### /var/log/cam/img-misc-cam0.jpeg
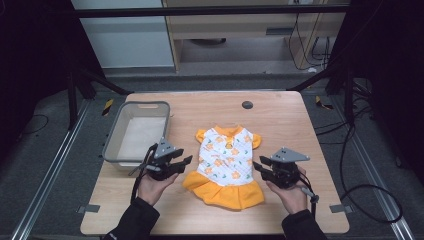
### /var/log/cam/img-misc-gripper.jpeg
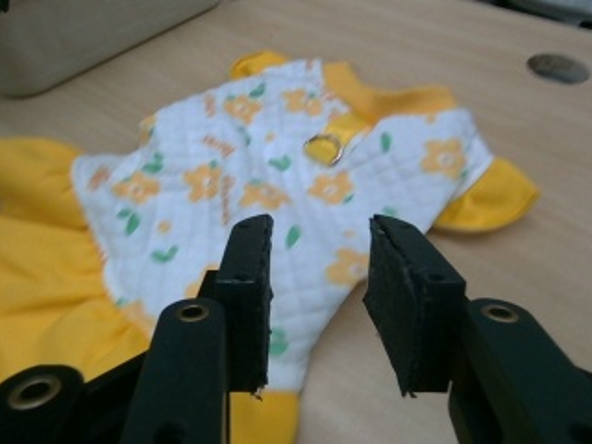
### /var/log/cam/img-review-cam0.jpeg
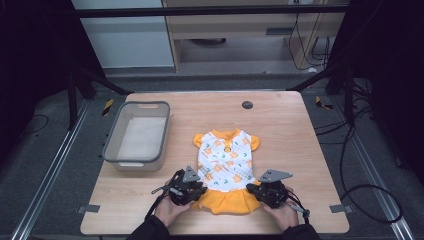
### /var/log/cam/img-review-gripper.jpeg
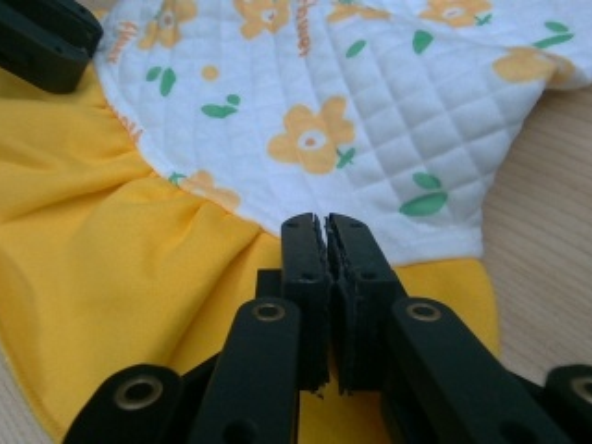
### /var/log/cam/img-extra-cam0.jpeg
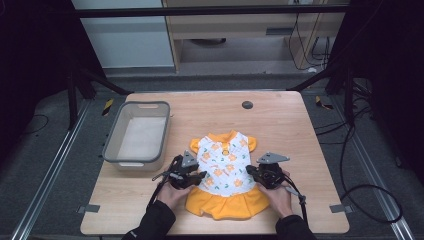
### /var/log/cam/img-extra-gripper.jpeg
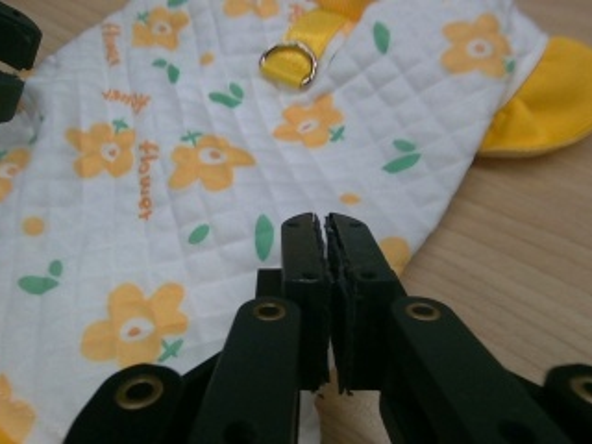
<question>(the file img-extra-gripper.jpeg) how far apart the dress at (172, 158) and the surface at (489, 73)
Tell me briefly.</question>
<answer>~11.8 centimeters</answer>
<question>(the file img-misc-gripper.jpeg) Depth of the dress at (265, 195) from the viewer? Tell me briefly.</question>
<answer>Estimated at 23.3 centimeters.</answer>
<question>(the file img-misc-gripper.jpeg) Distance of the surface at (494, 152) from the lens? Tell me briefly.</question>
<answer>It's roughly 28.2 centimeters from the lens.</answer>
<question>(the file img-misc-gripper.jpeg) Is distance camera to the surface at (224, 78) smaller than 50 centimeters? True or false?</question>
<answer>true</answer>
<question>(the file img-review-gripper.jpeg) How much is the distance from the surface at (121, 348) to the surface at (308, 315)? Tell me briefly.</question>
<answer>About 4.7 centimeters, straight-line.</answer>
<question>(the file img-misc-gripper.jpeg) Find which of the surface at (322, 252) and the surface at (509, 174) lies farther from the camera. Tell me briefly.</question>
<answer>The surface at (509, 174) is the farther one.</answer>
